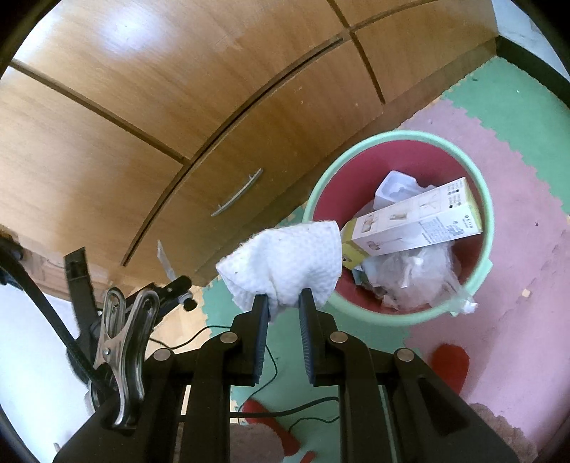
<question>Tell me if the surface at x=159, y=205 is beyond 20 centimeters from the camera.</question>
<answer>yes</answer>
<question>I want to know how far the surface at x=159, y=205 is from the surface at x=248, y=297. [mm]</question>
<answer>I get 394 millimeters.</answer>
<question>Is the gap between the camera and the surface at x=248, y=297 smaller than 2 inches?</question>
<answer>no</answer>
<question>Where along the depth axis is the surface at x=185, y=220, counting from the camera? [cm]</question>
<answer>The surface at x=185, y=220 sits about 46.3 centimeters away.</answer>
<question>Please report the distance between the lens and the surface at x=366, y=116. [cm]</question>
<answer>It's roughly 41.7 centimeters from the lens.</answer>
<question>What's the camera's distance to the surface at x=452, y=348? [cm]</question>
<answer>The camera is 29.8 centimeters from the surface at x=452, y=348.</answer>
